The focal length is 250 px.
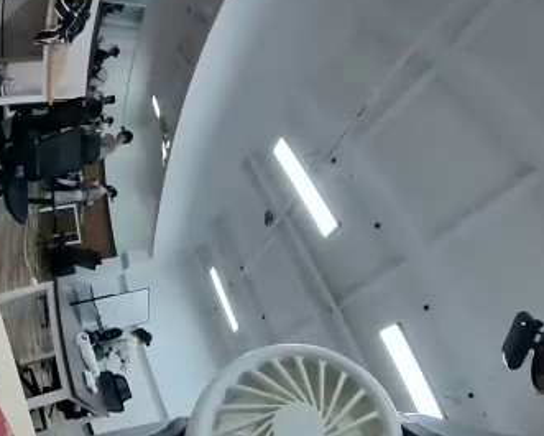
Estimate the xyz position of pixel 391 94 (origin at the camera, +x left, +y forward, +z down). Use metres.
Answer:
(-1.338, 2.760, -1.506)

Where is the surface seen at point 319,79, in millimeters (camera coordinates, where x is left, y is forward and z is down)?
(-625, 3463, -1960)

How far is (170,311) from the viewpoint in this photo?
4699 mm

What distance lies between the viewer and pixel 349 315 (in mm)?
3078

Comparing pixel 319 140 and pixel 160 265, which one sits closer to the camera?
pixel 319 140

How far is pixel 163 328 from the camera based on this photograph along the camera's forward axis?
4403 millimetres

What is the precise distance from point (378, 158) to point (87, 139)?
9.818 feet

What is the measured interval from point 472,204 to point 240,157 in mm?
3472

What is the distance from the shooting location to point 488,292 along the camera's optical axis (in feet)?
5.985

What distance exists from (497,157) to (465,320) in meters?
1.637

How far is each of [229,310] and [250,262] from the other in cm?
93.9

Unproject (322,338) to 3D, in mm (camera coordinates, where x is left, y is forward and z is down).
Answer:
(-728, 3182, 1681)

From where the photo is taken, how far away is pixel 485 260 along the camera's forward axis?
190.0cm

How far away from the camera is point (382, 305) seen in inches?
106.97

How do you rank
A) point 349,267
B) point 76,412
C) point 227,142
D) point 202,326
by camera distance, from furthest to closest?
point 202,326 → point 227,142 → point 349,267 → point 76,412

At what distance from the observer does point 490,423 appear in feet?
4.643

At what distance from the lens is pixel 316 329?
3297mm

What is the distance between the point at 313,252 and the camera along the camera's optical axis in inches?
142.82

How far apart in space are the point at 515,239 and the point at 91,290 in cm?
632.7

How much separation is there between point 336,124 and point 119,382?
159.48 inches

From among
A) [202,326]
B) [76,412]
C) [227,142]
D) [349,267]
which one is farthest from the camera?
[202,326]

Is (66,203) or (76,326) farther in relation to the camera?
(66,203)
